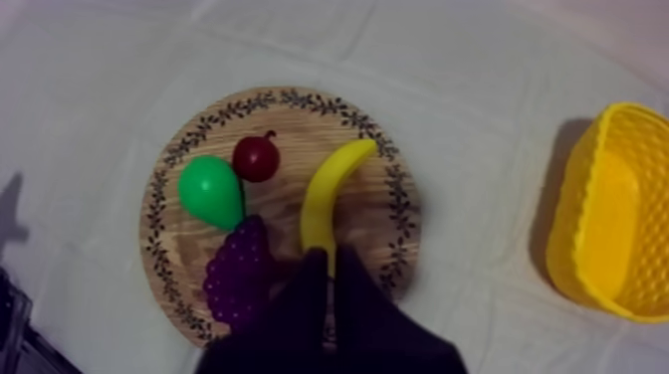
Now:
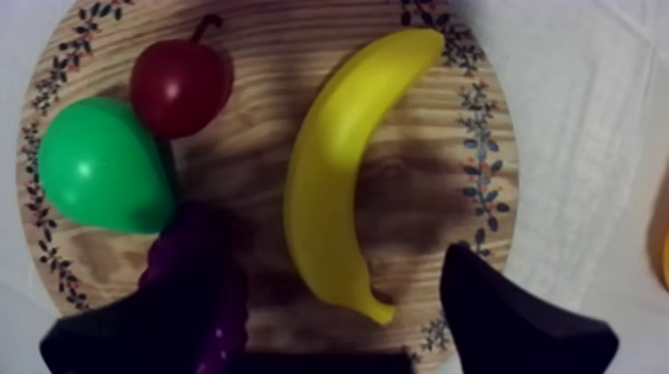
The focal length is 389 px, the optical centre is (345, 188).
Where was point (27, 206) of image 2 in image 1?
[146, 216]
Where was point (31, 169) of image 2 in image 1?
[155, 195]
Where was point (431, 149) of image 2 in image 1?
[372, 196]
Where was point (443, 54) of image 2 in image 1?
[377, 151]
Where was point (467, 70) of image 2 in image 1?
[390, 158]
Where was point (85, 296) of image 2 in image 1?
[171, 273]
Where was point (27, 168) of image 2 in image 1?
[152, 194]
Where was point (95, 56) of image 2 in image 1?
[207, 142]
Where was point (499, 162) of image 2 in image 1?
[408, 202]
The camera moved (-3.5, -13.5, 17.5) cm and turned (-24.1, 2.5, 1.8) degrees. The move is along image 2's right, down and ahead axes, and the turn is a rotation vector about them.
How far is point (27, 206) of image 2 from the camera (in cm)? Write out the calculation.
Same point in image 1: (146, 216)
Lens distortion: too large to triangulate
Depth by eye ≈ 18.9 cm
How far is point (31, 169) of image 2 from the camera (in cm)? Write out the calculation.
Same point in image 1: (155, 195)
Lens distortion: too large to triangulate
Depth by eye ≈ 18.5 cm
